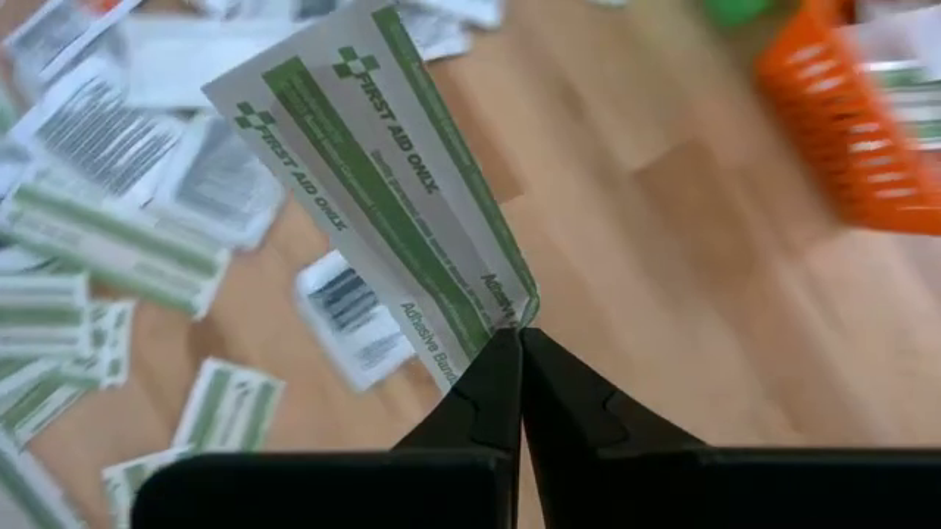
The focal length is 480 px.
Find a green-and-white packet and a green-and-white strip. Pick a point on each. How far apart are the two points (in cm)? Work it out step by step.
Green-and-white packet: pixel (331, 103), depth ≈ 9.5 cm
Green-and-white strip: pixel (155, 259), depth ≈ 20.0 cm
Gap in the image plane ≈ 11.1 cm
Depth gap = 20.0 - 9.5 = 10.5 cm
Distance = √(gap in the image plane² + depth gap²) = √(11.1² + 10.5²) = 15.3 cm
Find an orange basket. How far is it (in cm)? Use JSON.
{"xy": [874, 171], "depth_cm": 18.9}
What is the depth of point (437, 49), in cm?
21.5
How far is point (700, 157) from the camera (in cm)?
21.9
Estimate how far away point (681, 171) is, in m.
0.218
